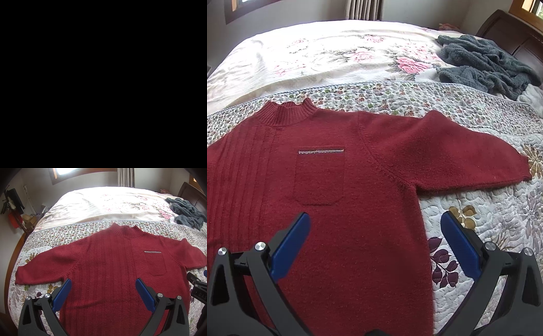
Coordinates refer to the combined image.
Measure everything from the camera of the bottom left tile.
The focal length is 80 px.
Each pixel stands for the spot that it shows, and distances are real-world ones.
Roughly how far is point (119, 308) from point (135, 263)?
155mm

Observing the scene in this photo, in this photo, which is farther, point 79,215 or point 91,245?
point 79,215

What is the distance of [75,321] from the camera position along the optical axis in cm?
15.8

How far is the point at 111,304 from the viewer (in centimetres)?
18.7

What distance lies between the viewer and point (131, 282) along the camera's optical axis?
21.8 centimetres

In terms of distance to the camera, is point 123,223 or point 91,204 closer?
point 123,223

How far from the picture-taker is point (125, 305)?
0.183 m

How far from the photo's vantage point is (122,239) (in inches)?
12.35

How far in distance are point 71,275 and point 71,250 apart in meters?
0.109

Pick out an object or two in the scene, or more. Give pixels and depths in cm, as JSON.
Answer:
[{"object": "pale flowered sheet", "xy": [103, 203], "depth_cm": 54.0}, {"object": "dark red knit sweater", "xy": [110, 266], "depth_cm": 25.5}]

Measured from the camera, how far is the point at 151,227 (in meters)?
0.359

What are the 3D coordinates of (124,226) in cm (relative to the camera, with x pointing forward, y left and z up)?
(34.1, -9.7, 13.4)

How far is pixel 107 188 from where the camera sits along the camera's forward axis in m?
0.770

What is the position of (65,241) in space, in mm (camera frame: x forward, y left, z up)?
(347, 184, 68)

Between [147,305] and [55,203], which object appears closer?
[147,305]

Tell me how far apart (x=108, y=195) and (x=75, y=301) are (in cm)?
88.4

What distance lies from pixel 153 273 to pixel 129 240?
0.163 meters

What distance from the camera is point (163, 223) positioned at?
357mm
